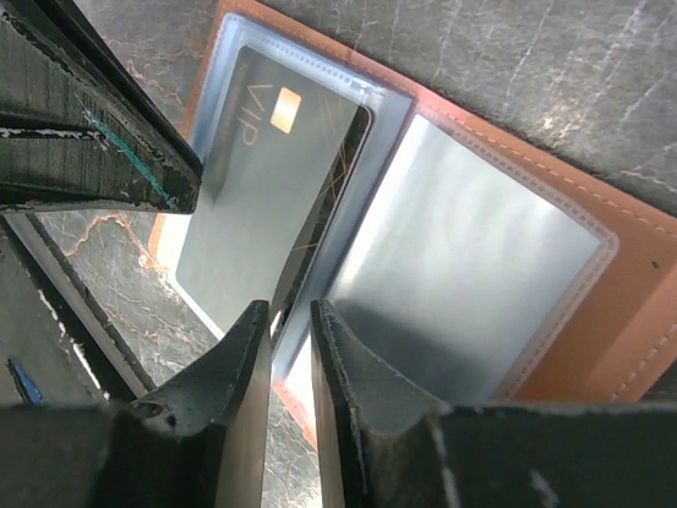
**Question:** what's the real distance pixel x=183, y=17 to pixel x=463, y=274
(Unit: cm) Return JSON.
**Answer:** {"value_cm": 14.4}

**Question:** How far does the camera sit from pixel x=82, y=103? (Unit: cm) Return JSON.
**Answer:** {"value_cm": 13.5}

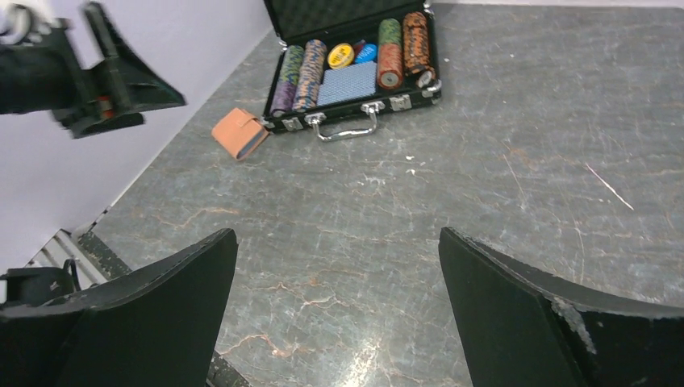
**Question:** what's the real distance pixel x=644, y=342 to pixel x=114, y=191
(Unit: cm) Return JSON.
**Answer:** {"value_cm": 85.3}

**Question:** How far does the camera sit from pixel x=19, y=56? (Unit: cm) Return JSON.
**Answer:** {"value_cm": 29.8}

